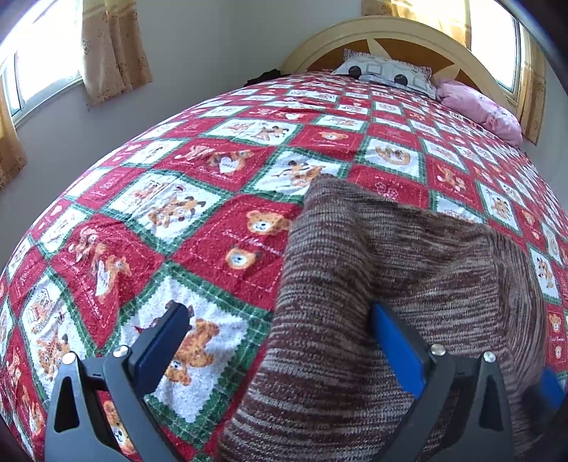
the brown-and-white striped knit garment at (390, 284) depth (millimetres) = 108
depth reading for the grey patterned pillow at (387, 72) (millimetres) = 809
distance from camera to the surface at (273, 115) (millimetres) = 355
